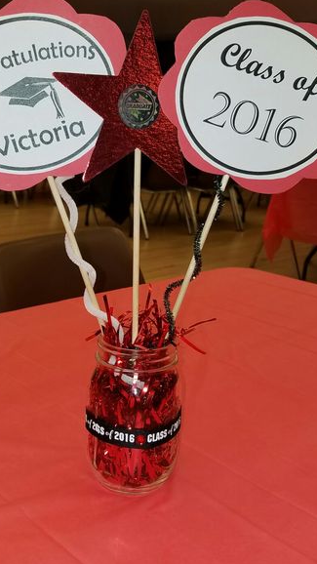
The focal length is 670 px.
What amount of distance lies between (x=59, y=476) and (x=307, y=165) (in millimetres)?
453

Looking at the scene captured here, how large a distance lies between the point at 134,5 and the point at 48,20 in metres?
11.2

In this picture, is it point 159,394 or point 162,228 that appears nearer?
point 159,394

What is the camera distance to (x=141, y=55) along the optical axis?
73 cm

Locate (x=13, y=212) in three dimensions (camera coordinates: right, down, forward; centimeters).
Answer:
(-153, -73, 704)

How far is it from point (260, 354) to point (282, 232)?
2954 millimetres

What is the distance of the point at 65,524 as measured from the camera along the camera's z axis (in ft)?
2.13

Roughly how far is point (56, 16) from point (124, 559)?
22.1 inches

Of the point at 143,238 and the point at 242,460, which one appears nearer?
the point at 242,460

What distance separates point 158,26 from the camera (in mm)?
11608

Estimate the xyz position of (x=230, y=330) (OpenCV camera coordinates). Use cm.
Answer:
(13, 9, 123)

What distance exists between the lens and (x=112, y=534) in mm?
639

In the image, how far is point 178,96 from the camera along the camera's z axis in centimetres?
74

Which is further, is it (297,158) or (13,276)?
(13,276)

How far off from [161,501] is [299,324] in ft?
2.12

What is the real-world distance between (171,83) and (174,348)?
11.3 inches

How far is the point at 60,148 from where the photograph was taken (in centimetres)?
75

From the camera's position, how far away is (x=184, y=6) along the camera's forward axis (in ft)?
35.8

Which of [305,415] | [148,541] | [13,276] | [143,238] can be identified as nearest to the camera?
[148,541]

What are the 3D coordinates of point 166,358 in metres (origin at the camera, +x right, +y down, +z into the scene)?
(0.01, 0.08, 0.67)

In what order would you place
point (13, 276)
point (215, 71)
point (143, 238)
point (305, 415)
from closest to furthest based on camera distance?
point (215, 71)
point (305, 415)
point (13, 276)
point (143, 238)

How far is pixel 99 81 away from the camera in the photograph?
2.36 feet

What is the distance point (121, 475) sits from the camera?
0.70 m
